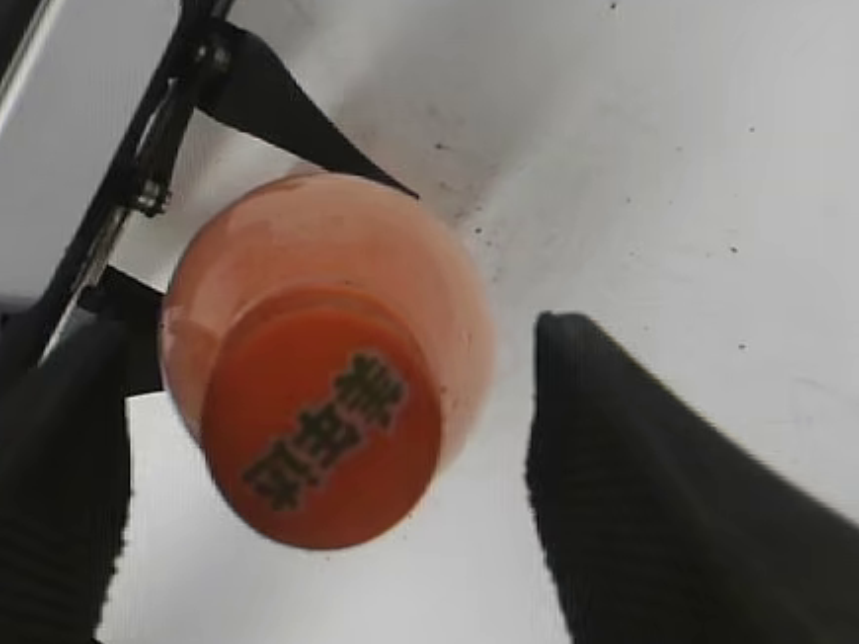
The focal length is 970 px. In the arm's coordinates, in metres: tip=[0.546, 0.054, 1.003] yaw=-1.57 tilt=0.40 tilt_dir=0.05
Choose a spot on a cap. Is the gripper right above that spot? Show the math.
Cap: pixel (322, 427)
Going straight down, the gripper lands at: (334, 393)
Gap right in the image ≈ -0.002 m
Gap up in the image ≈ -0.002 m
Image right, in the arm's axes = (cos(yaw), sin(yaw)) = (cos(-1.57), sin(-1.57)) = (0.001, -1.000)
Image up, in the arm's axes = (-sin(yaw), cos(yaw)) = (1.000, 0.001)
Move = gap right × image right + gap up × image up = -0.002 × (0.001, -1.000) + (-0.002) × (1.000, 0.001) = (-0.002, 0.002) m
Target = tip + move = (0.546, 0.054) + (-0.002, 0.002) = (0.544, 0.056) m
Length of the move = √((-0.002)² + 0.002²) = 0.003 m
Lined up (within 0.02 m)? 0.003 < 0.02, so yes
